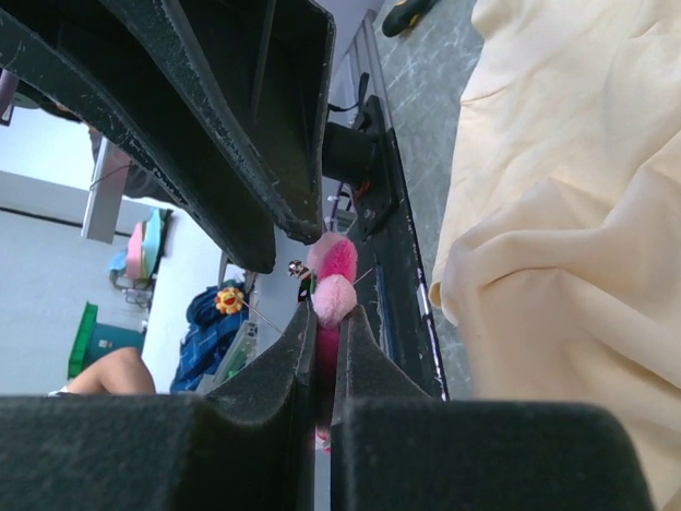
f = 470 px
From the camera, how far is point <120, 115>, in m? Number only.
0.141

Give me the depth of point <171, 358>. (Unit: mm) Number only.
2481

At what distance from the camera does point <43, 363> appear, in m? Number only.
2.708

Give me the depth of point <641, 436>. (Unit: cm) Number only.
19.1

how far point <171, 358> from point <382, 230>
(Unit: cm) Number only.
225.1

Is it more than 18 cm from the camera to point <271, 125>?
No

